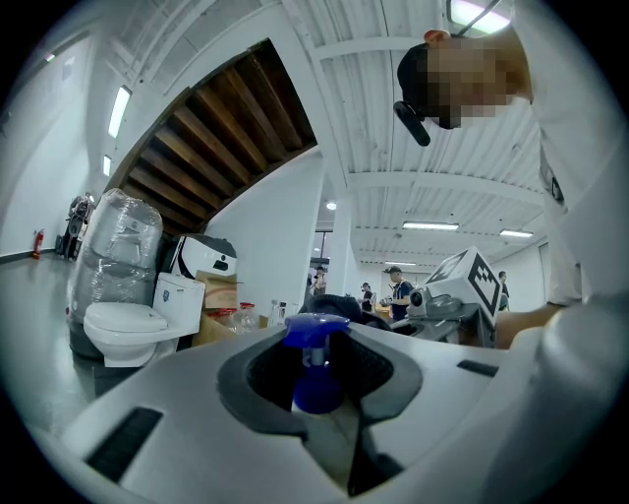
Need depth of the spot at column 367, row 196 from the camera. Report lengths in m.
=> Around 2.574 meters.
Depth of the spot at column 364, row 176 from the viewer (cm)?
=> I'd estimate 204.1 centimeters.
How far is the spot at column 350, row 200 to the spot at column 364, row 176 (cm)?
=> They're about 43.9 centimeters apart.
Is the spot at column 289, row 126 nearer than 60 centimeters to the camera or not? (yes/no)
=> no
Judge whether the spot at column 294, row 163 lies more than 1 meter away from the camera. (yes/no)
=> yes
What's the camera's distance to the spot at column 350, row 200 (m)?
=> Its depth is about 2.332 meters.
